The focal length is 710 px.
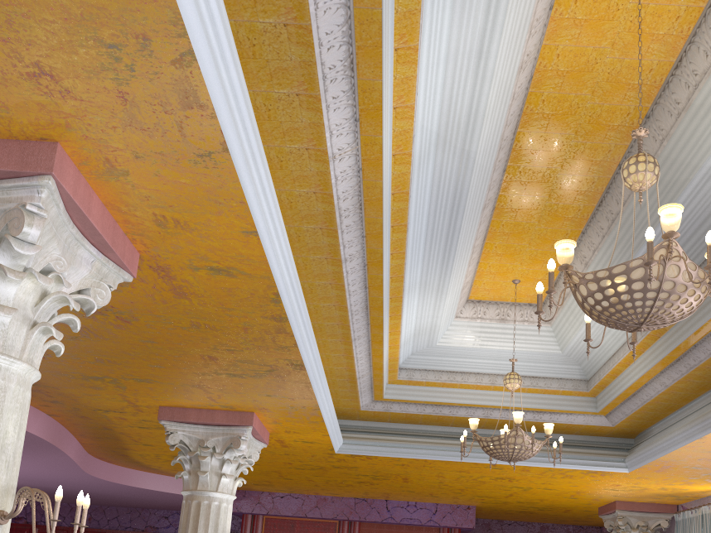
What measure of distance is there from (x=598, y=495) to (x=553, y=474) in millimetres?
2027

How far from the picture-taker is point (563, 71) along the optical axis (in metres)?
5.20

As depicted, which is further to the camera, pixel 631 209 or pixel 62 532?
pixel 62 532

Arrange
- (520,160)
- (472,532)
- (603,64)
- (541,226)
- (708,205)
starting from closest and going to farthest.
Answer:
(603,64), (708,205), (520,160), (541,226), (472,532)

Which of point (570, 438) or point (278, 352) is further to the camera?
point (570, 438)

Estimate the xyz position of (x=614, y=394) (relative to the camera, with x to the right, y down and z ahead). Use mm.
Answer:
(3101, 1493, 8299)

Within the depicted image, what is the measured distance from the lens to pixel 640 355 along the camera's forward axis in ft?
24.5

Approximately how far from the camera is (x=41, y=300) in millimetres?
3563

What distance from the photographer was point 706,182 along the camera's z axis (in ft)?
17.4

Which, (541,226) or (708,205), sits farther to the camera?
(541,226)

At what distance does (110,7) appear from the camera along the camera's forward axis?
2.64 metres

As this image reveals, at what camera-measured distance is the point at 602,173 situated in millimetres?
6179

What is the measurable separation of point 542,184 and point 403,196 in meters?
1.80

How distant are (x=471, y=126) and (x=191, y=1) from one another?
2708 millimetres

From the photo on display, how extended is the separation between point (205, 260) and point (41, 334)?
107 cm

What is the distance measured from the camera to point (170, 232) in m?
4.02

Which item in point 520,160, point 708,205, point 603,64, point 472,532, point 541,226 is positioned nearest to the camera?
point 603,64

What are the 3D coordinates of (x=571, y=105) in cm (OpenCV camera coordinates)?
(156, -112, 549)

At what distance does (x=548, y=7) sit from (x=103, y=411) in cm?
622

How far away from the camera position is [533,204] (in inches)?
264

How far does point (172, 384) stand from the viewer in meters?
6.84

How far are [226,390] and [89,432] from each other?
11.6 feet

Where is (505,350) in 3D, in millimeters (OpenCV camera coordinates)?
(1859, 1019, 8747)
